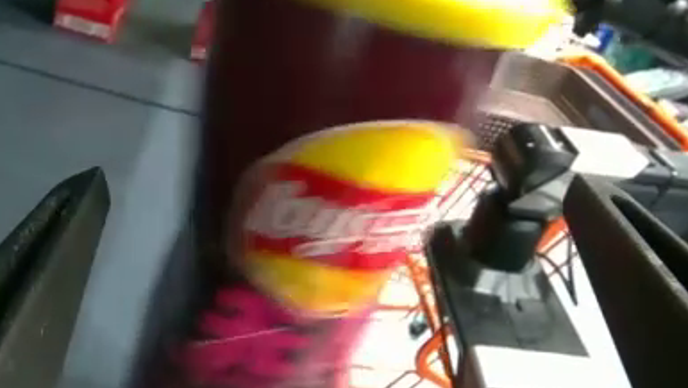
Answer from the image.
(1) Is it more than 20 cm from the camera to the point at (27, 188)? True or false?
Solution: True
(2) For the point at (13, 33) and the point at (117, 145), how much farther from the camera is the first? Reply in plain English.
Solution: It's 6.8 cm deeper.
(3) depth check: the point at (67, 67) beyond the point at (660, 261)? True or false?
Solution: True
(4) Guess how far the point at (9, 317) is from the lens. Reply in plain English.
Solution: Its depth is about 8.0 cm.
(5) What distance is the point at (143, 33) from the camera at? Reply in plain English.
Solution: The point at (143, 33) sits about 54.1 cm away.
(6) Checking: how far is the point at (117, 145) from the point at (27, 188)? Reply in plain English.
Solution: Straight line: 7.6 cm.
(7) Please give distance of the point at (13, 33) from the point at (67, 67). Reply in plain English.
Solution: Straight line: 6.0 cm.
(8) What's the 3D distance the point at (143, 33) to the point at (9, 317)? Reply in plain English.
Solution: It comes to 51.0 cm.
